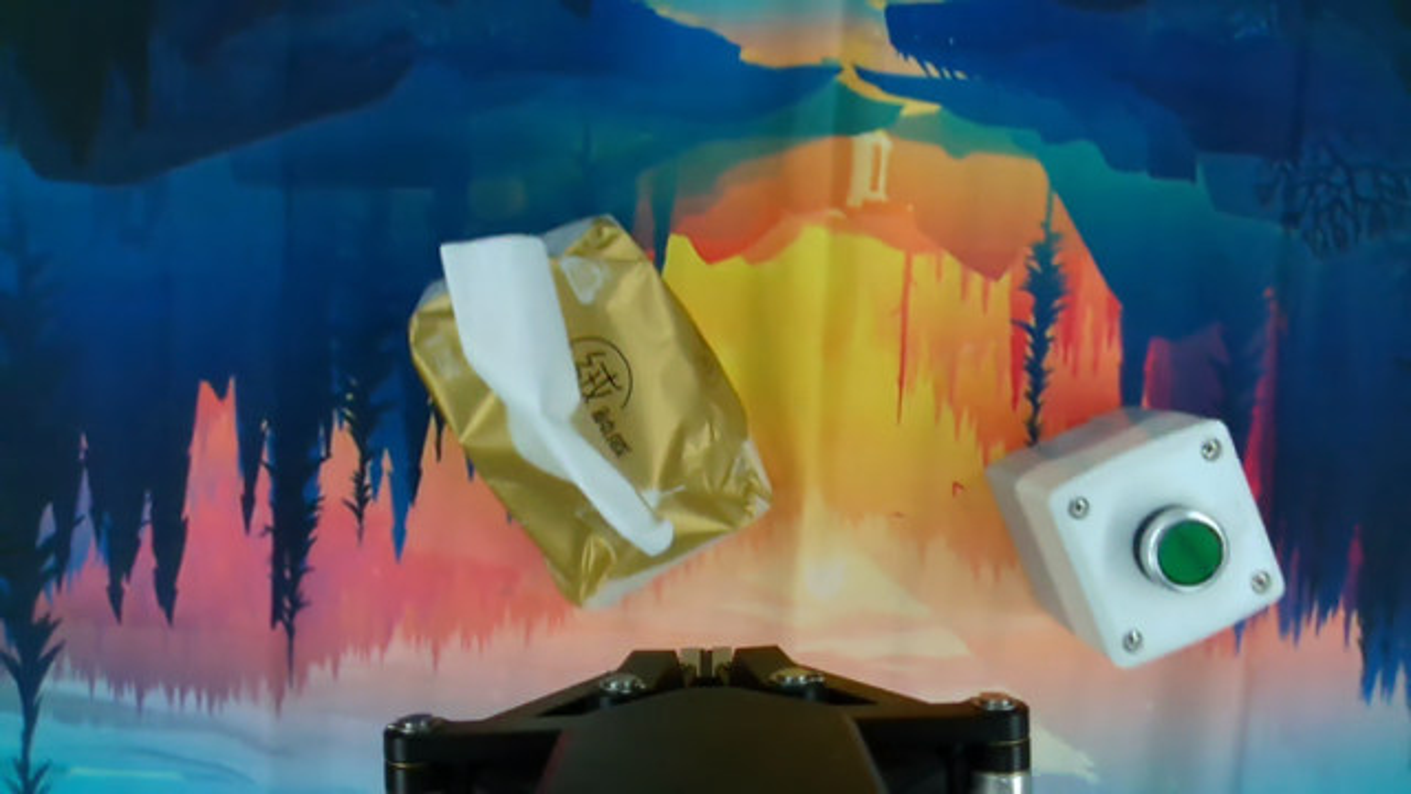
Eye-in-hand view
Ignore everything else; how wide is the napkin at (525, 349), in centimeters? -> 9.7cm
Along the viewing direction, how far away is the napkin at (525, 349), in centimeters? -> 32.6cm
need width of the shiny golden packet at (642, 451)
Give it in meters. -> 0.097m
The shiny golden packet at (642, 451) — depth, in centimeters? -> 35.6cm
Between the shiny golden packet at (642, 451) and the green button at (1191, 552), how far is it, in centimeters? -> 19.5cm
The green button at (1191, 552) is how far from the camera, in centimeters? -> 34.7cm
